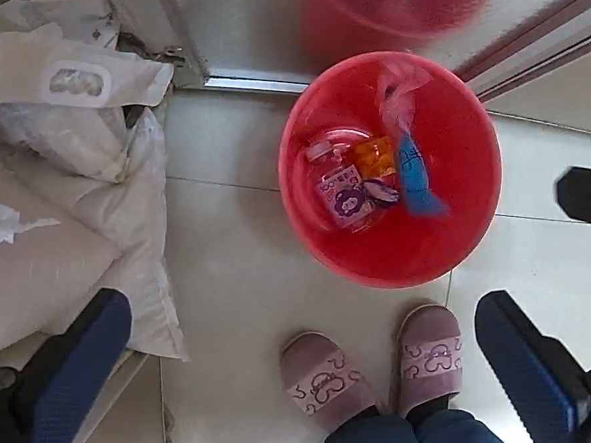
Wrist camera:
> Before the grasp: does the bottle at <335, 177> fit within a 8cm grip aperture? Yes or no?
Yes
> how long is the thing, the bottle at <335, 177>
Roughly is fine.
It measures roughly 11cm.
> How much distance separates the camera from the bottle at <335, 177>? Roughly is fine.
Somewhere near 45cm.
